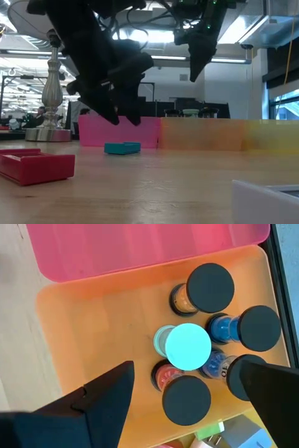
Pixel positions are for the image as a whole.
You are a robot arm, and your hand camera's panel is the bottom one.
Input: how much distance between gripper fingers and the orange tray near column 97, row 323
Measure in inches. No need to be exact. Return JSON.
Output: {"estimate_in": 8}
